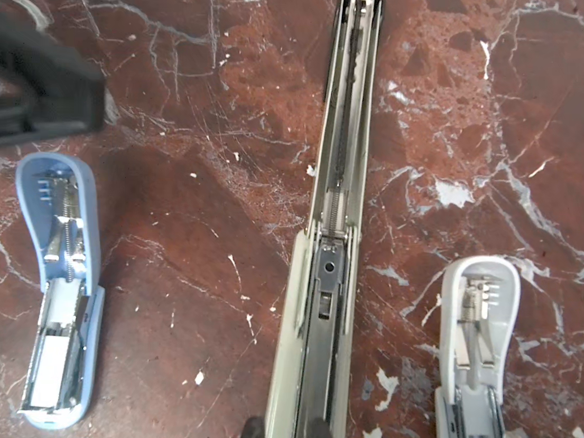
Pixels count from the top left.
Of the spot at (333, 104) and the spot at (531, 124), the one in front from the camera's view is the spot at (333, 104).
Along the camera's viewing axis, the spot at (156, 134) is 202 millimetres out.
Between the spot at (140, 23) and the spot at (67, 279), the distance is 156 millimetres.
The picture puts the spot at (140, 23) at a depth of 226 millimetres.
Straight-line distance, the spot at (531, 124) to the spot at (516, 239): 69 millimetres.
